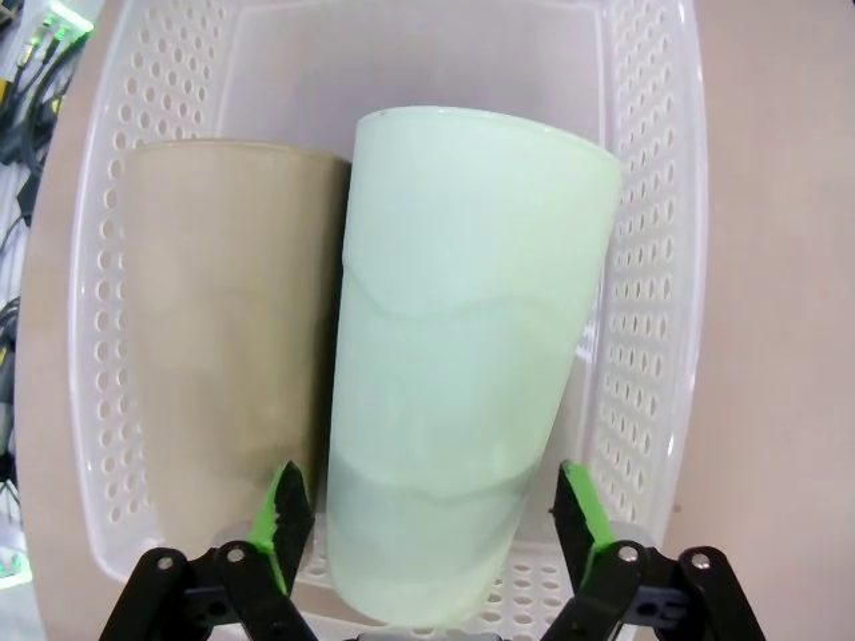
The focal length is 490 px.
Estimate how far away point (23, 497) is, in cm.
25.0
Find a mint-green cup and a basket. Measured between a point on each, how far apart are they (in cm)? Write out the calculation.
Mint-green cup: pixel (468, 334), depth ≈ 12.2 cm
Basket: pixel (647, 267), depth ≈ 15.2 cm
Difference in the image plane ≈ 6.8 cm
Depth difference = 15.2 - 12.2 = 3.0 cm
Distance = √(difference in the image plane² + depth difference²) = √(6.8² + 3.0²) = 7.4 cm
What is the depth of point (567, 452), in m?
0.20
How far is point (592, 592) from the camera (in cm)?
8.2
